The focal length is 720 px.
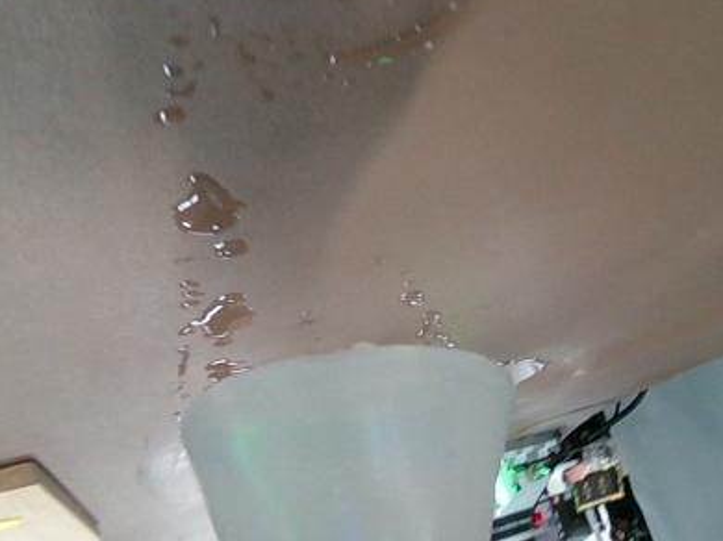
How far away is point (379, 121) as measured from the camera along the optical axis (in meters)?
0.228

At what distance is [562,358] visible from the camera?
682mm

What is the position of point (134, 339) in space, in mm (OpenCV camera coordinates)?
(-101, 32, 332)

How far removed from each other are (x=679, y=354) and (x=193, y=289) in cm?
74.8

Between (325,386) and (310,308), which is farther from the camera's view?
(310,308)

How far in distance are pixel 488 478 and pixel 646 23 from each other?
15.8cm

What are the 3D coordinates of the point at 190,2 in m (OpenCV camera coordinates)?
(-0.037, -0.058, 0.168)

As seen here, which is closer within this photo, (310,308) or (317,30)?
(317,30)

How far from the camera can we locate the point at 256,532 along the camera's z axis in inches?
4.83

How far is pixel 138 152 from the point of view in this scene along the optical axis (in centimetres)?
21.0

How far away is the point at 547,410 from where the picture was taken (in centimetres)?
100.9

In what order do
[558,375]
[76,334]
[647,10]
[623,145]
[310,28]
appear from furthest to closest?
[558,375], [76,334], [623,145], [647,10], [310,28]

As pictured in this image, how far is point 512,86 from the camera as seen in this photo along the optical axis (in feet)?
0.753

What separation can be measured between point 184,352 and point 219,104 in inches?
7.55

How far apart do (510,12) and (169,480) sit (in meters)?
0.575

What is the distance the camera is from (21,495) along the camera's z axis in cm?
46.3

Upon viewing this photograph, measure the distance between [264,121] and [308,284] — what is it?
0.423 ft

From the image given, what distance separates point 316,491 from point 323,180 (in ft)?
0.490

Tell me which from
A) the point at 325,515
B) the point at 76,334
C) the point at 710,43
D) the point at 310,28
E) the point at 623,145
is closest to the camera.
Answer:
the point at 325,515

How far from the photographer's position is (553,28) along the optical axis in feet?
0.684

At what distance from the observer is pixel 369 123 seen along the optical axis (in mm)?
228

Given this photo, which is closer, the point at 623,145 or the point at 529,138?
the point at 529,138

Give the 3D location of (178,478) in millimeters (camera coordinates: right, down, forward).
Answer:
(-167, 192, 663)
